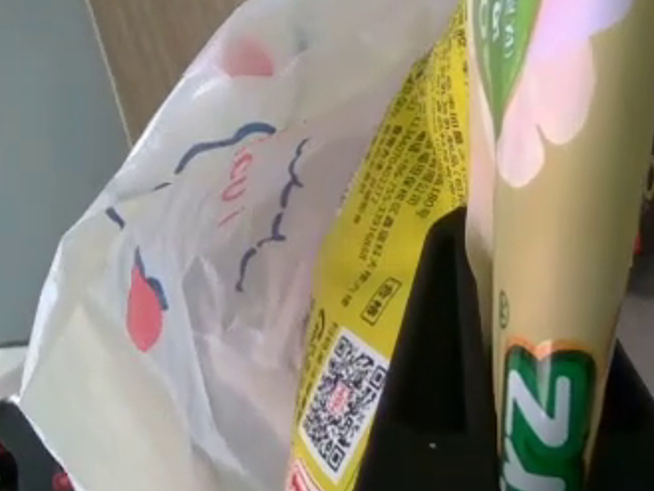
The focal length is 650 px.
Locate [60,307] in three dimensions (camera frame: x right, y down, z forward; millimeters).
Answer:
(-96, 23, 256)

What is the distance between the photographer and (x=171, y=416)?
0.248m

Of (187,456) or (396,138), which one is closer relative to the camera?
(396,138)

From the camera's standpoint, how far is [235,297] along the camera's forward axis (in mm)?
258

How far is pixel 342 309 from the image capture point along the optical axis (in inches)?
5.93

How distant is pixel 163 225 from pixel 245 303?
4.1cm

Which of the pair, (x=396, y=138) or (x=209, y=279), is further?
(x=209, y=279)

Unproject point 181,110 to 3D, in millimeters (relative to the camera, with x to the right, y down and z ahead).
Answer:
(-49, -47, 238)

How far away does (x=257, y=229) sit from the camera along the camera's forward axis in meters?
0.259

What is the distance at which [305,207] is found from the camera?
0.848 feet

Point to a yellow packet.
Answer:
[372, 317]

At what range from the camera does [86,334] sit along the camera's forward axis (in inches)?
10.04

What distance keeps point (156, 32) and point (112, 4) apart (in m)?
0.025

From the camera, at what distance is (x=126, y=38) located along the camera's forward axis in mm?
288

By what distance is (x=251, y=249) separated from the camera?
0.259 metres

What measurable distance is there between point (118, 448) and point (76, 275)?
65mm

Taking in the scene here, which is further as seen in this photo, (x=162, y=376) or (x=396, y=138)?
(x=162, y=376)
